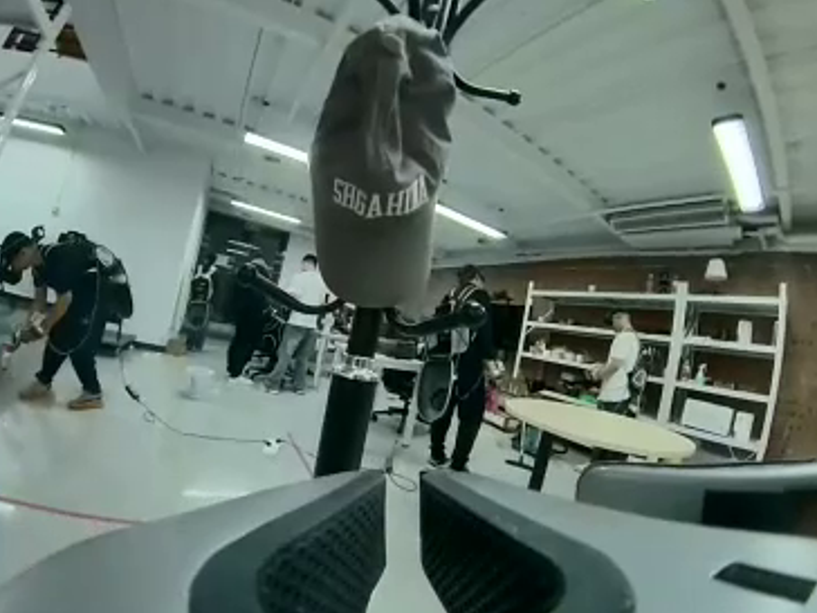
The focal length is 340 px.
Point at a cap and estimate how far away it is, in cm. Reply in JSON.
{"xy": [380, 140], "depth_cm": 21.9}
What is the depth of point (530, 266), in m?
4.629
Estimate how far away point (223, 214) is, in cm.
436.3
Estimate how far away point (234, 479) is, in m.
1.641
